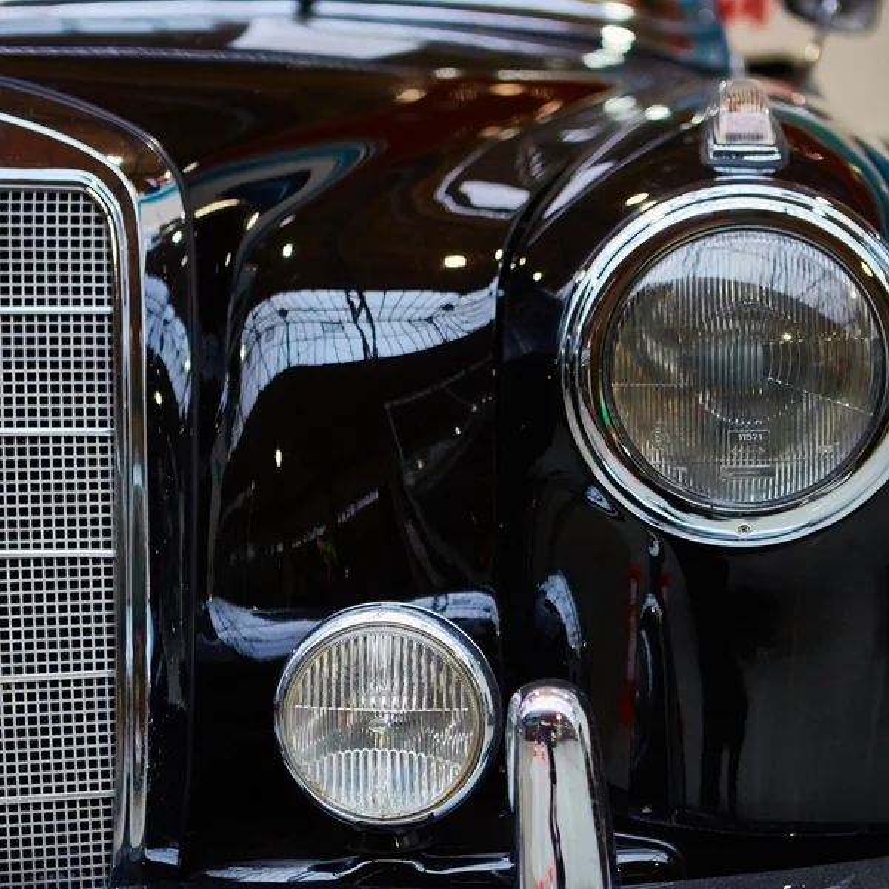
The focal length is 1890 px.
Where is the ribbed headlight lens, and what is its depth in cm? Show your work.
Position in the image: (744, 371)
Endpoints: (623, 445), (866, 294)
Span in pixels = √((866 − 623)² + (445 − 294)²) = 286 px
Real span ≈ 18.0 cm
Distance = focal length × real span ÷ span in pixels = 1890 × 18.0 ÷ 286 = 119.0 cm
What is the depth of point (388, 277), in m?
1.262
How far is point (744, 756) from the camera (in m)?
1.250
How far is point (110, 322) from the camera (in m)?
1.252
